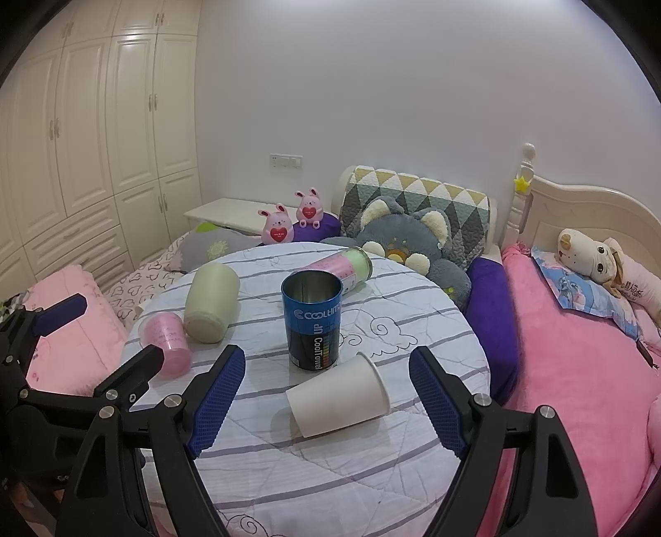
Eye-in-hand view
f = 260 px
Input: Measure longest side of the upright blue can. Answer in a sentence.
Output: Lengthwise, the upright blue can comes in at around 12.0 cm.
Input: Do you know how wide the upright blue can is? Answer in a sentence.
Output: The upright blue can measures 5.9 cm across.
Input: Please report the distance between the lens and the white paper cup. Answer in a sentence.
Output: The camera depth at the white paper cup is 20.6 cm.
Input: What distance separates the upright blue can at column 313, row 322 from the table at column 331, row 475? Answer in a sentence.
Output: The distance separating the upright blue can and the table is roughly 15.5 cm.
